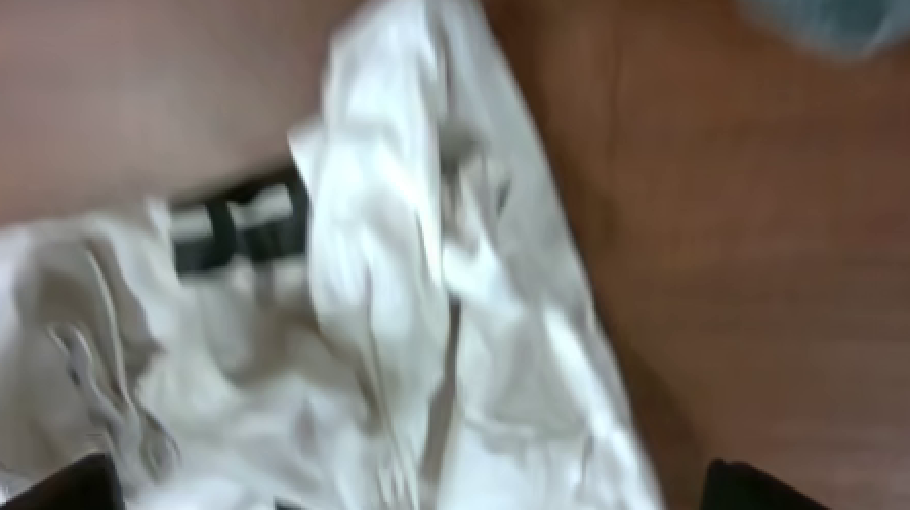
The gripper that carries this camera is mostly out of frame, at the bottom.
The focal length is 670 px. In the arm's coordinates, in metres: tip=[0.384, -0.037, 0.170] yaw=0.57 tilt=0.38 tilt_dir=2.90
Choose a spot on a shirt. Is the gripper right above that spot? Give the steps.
Shirt: pixel (394, 330)
Going straight down, the gripper lands at: (543, 271)
Offset right in the image ~ -0.050 m
Offset up in the image ~ -0.019 m
Image right, in the arm's axes = (cos(yaw), sin(yaw)) = (cos(0.57), sin(0.57)) = (0.842, 0.540)
Image up, in the arm's axes = (-sin(yaw), cos(yaw)) = (-0.540, 0.842)
Move = offset right * image right + offset up * image up = -0.050 * (0.842, 0.540) + (-0.019) * (-0.540, 0.842) = (-0.032, -0.043) m
Target = tip + move = (0.384, -0.037) + (-0.032, -0.043) = (0.352, -0.080) m
Distance to move = sqrt((-0.032)**2 + (-0.043)**2) = 0.054 m
Lined up (within 0.02 m)? 0.054 >= 0.02, so no
